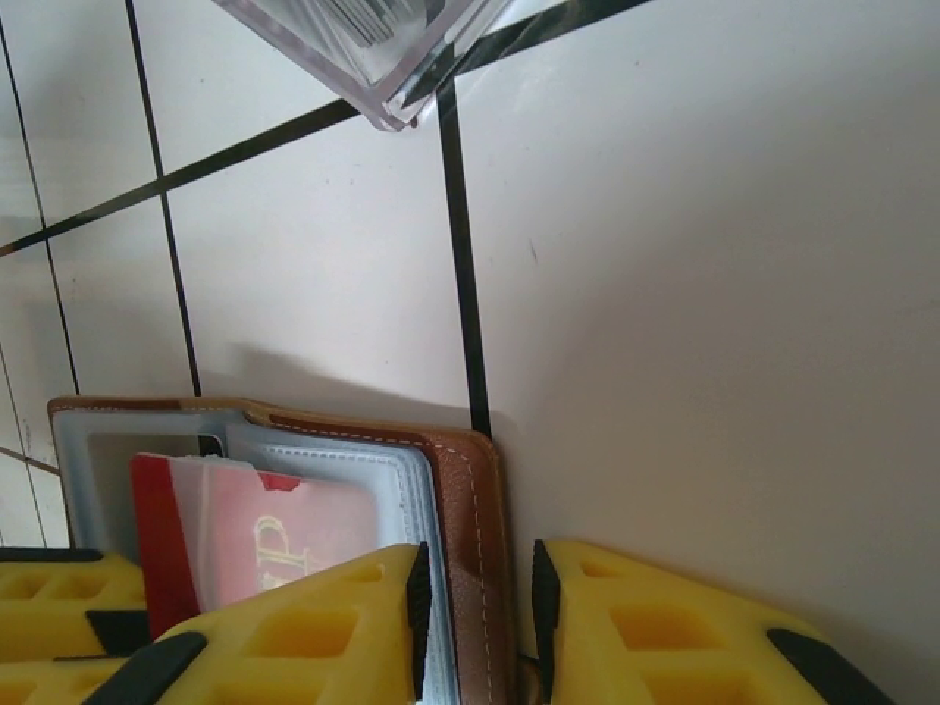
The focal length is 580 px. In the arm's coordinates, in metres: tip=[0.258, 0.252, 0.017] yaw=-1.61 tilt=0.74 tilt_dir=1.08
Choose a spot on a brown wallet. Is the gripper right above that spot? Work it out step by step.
Brown wallet: pixel (461, 456)
Where the gripper would land: (486, 570)
Offset right in the picture ≈ -0.004 m
Offset up in the picture ≈ 0.019 m
Picture right, in the arm's axes = (cos(yaw), sin(yaw)) = (cos(-1.61), sin(-1.61)) = (-0.039, -0.999)
Picture up, in the arm's axes = (-sin(yaw), cos(yaw)) = (0.999, -0.039)
Move = offset right × picture right + offset up × picture up = -0.004 × (-0.039, -0.999) + 0.019 × (0.999, -0.039) = (0.019, 0.003) m
Goal = tip + move = (0.258, 0.252) + (0.019, 0.003) = (0.277, 0.255) m
Distance to move = √(0.019² + 0.003²) = 0.019 m
Lined up (within 0.02 m)? 0.019 < 0.02, so yes
